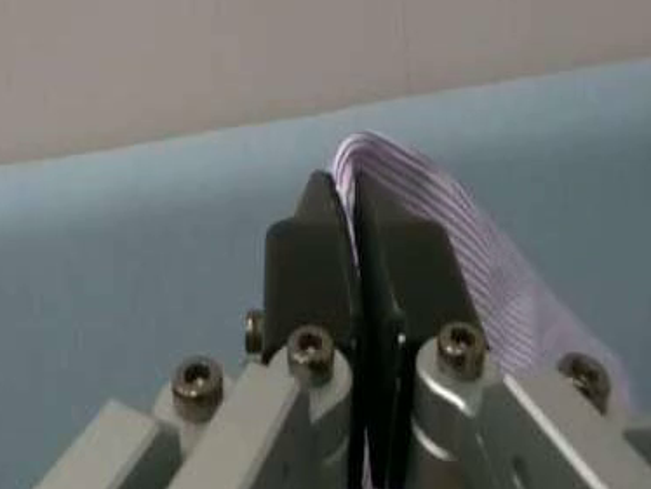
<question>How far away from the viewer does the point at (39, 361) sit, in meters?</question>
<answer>0.623 meters</answer>
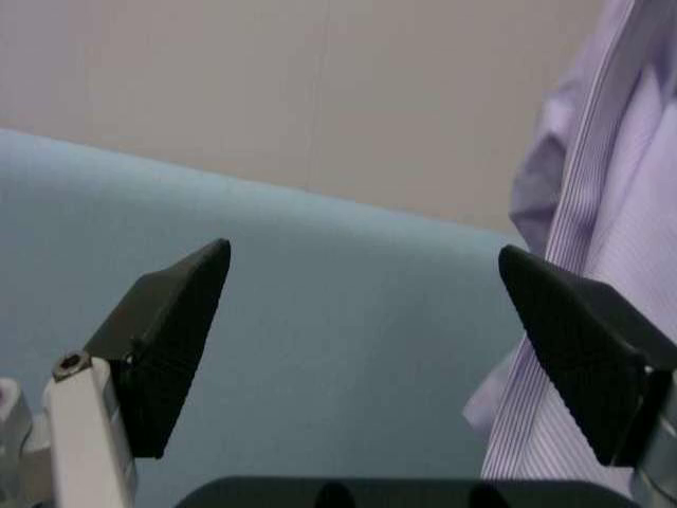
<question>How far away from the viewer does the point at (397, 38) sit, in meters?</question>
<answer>0.606 meters</answer>
